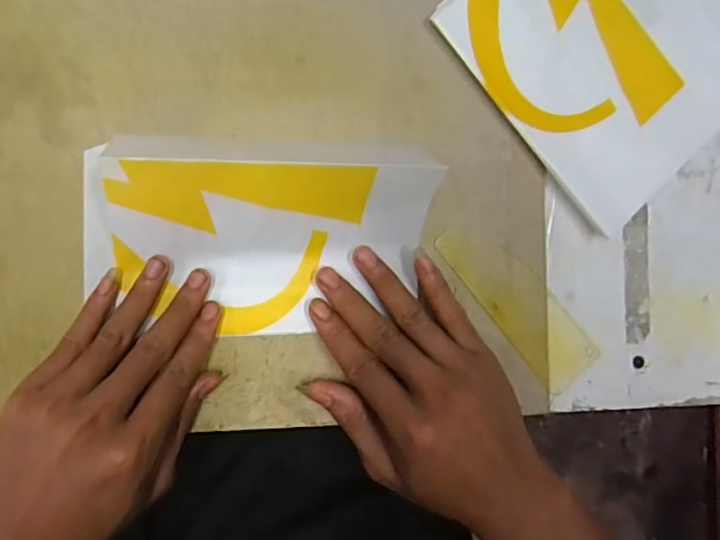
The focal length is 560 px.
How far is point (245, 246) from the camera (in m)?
0.272
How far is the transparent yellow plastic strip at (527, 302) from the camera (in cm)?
34.7
